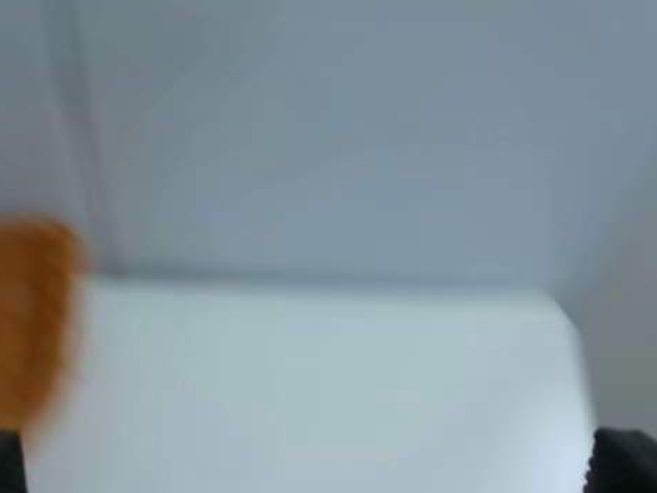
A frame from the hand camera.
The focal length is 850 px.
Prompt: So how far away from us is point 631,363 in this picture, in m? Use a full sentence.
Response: The depth of point 631,363 is 0.840 m.

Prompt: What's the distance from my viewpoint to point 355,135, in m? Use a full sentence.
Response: The depth of point 355,135 is 0.599 m.

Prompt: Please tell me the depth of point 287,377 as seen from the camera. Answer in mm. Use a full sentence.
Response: In camera coordinates, point 287,377 has a depth of 680 mm.

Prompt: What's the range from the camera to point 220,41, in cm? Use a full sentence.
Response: The distance between the lens and point 220,41 is 53.3 cm.

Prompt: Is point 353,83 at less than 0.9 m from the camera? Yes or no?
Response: Yes.

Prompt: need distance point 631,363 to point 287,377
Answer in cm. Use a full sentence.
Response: The distance of point 631,363 from point 287,377 is about 36.1 cm.

